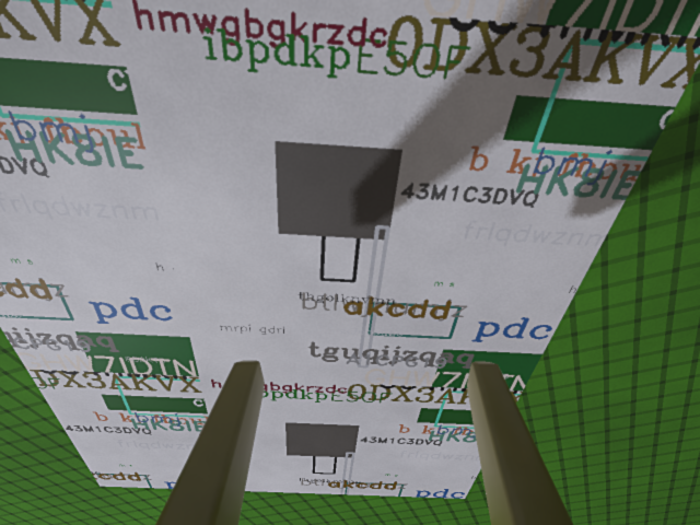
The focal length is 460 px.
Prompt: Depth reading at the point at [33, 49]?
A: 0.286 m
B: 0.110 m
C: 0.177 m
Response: B

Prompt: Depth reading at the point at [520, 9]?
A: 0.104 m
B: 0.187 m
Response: A

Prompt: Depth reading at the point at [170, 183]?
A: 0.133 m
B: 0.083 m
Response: A

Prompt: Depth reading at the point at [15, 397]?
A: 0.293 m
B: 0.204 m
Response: B

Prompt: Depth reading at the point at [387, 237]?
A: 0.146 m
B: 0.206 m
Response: A

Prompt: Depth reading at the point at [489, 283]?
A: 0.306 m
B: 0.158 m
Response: B

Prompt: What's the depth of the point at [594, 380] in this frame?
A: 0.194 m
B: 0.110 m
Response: A

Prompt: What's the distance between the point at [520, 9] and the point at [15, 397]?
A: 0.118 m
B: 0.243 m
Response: B

